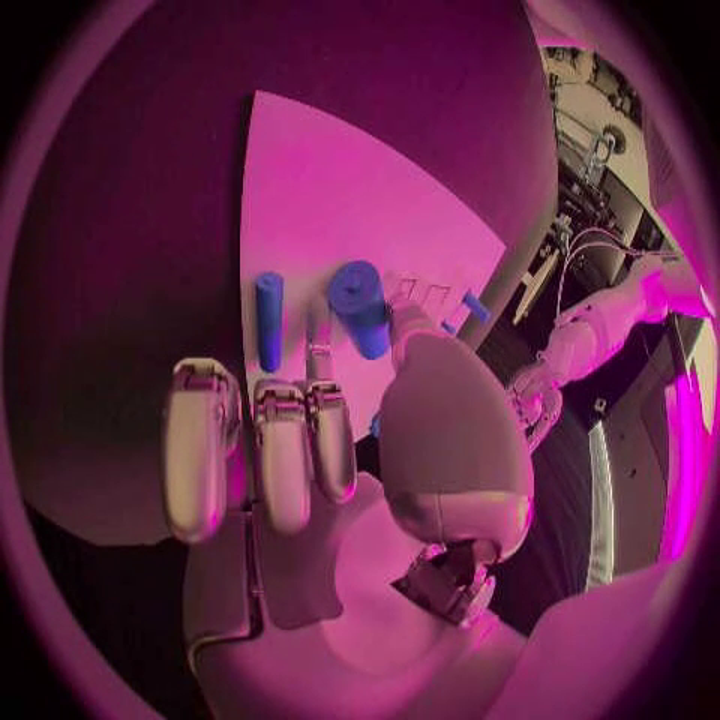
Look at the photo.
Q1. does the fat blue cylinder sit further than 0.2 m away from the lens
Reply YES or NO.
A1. NO

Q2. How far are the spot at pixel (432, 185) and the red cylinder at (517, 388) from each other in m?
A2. no red cylinder in view

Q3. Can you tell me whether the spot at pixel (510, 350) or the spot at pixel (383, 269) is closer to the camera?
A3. the spot at pixel (383, 269)

